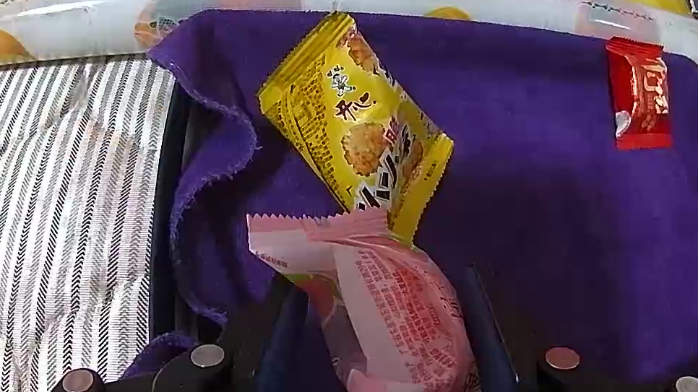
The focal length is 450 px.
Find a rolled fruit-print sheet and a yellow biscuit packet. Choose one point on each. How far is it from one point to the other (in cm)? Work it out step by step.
Rolled fruit-print sheet: at (88, 8), depth ≈ 17.3 cm
Yellow biscuit packet: at (355, 123), depth ≈ 15.5 cm
Gap across the image ≈ 14.8 cm
Depth gap = 17.3 − 15.5 = 1.8 cm
Straight-line distance = √(gap across the image² + depth gap²) = √(14.8² + 1.8²) = 14.9 cm
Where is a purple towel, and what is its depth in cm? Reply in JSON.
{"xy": [558, 217], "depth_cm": 19.9}
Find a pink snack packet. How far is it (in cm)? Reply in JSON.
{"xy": [399, 318], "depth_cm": 9.6}
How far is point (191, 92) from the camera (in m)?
0.161
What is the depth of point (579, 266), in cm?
18.5
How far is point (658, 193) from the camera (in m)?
0.224
